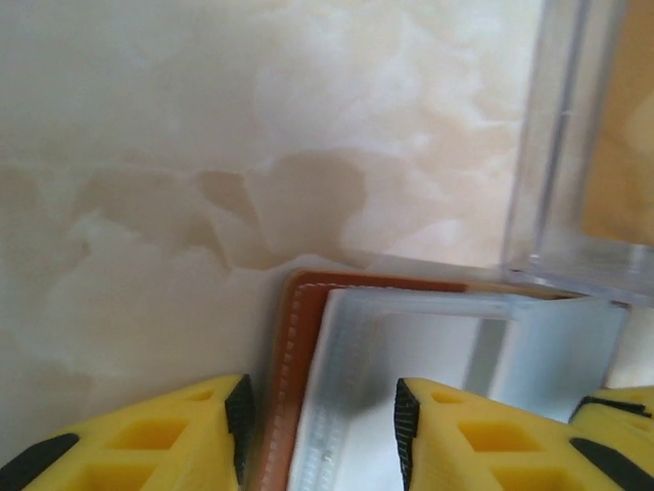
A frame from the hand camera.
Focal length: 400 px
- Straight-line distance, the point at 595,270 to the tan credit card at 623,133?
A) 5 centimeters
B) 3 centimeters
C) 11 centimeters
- A) 5 centimeters
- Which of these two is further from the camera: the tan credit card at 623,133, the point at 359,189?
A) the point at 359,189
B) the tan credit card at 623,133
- B) the tan credit card at 623,133
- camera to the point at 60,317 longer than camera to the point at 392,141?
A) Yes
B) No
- B) No
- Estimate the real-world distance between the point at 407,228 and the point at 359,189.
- 2 centimeters
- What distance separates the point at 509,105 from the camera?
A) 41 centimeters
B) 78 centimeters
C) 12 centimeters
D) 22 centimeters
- C) 12 centimeters
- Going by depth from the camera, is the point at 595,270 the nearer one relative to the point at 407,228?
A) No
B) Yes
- A) No
